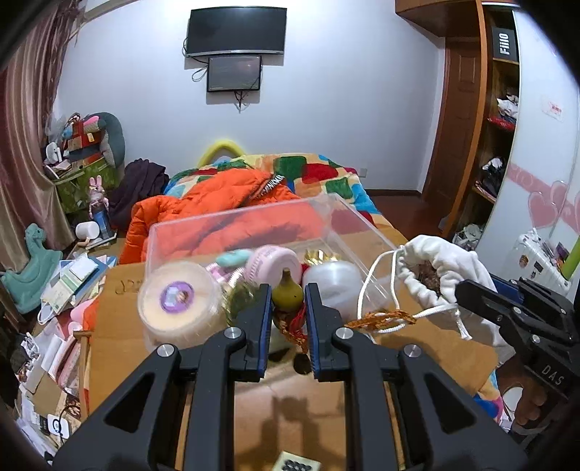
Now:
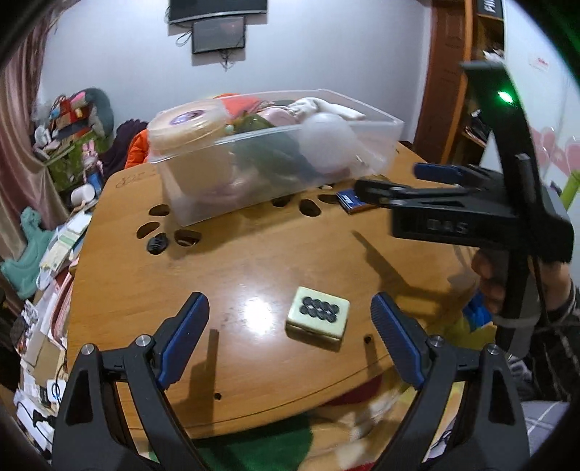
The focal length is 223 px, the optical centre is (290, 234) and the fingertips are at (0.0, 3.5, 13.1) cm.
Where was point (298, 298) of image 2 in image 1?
[281, 460]
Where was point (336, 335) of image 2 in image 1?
out of view
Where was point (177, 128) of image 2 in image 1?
[167, 320]
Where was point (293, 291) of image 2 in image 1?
[277, 453]
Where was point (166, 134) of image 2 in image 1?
[157, 328]
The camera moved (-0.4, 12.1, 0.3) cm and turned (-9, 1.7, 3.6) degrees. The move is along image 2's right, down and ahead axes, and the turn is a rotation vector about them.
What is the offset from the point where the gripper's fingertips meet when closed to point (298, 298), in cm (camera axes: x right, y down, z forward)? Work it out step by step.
In image 1: (281, 460)
Lens distortion: too large to triangulate
Depth ≈ 12.7 cm
Right of the camera ≈ 0.5 cm
Down from the camera ≈ 3.8 cm
Offset = (right, down, depth) − fingertips = (0.5, 3.8, 12.7) − (0.0, 3.5, 13.1) = (0.5, 0.3, -0.4) cm
If I closed now, would that point be between the fingertips? yes
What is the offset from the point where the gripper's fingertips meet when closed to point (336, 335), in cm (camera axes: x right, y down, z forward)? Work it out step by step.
In image 1: out of view, so can't triangulate
Depth ≈ 11.2 cm
Right of the camera ≈ 2.6 cm
Down from the camera ≈ 5.6 cm
Offset = (right, down, depth) − fingertips = (2.6, 5.6, 11.2) − (0.0, 3.5, 13.1) = (2.6, 2.1, -1.9) cm
If I closed now, would that point be between the fingertips? maybe
